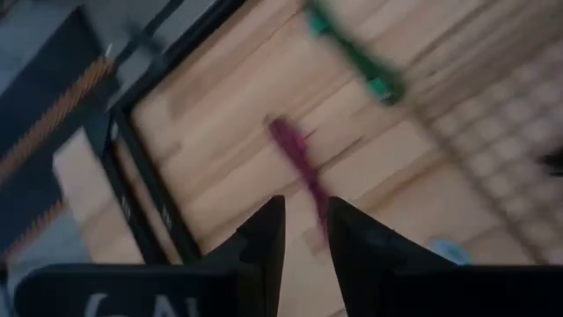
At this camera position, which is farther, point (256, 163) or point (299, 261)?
point (256, 163)

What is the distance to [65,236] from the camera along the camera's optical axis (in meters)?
1.700

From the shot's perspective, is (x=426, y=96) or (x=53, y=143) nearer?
(x=426, y=96)

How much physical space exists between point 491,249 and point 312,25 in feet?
1.014

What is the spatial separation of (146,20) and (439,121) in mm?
1738

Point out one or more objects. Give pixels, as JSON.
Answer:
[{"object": "green cable", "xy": [352, 53]}, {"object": "magenta cable", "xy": [295, 157]}]

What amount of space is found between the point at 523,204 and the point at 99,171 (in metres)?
0.542

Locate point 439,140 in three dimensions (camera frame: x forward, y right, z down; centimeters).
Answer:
(29.5, 16.3, -2.2)

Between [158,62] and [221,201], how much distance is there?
0.692 ft

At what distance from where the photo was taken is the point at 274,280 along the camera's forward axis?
7.4cm

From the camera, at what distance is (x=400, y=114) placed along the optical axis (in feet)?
1.012

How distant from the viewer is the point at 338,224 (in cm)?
8.9

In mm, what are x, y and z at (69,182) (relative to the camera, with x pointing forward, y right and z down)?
(472, -358, 36)

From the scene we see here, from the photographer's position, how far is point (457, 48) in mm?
293

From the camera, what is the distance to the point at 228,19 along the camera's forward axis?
38.9 centimetres

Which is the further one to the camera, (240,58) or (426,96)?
(240,58)

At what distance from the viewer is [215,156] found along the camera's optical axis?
38.3cm

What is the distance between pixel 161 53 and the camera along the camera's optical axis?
1.304 feet
